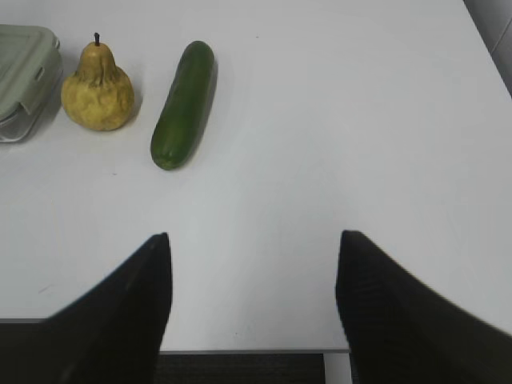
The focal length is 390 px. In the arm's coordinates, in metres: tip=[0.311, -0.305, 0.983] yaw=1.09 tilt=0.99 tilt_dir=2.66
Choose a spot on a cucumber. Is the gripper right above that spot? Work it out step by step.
Cucumber: at (182, 105)
Going straight down, the gripper lands at: (250, 360)
Offset right in the image ≈ -0.068 m
Offset up in the image ≈ 0.236 m
Image right, in the arm's axes = (cos(yaw), sin(yaw)) = (cos(1.09), sin(1.09)) = (0.462, 0.887)
Image up, in the arm's axes = (-sin(yaw), cos(yaw)) = (-0.887, 0.462)
Move = offset right × image right + offset up × image up = -0.068 × (0.462, 0.887) + 0.236 × (-0.887, 0.462) = (-0.241, 0.049) m
New position = tip + move = (0.311, -0.305) + (-0.241, 0.049) = (0.070, -0.256) m
Distance to move = √((-0.241)² + 0.049²) = 0.246 m
Lined up (within 0.02 m)? 0.246 ≥ 0.02, so no
